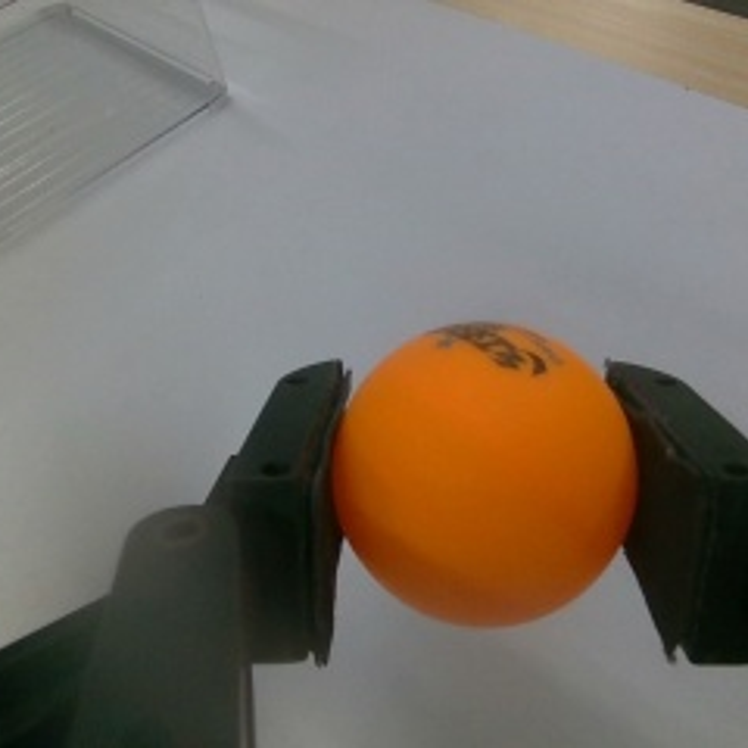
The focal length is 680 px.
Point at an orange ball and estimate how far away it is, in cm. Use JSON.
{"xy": [456, 543], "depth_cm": 7.2}
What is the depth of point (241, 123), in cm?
29.4
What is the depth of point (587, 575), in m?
0.077
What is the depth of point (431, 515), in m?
0.072
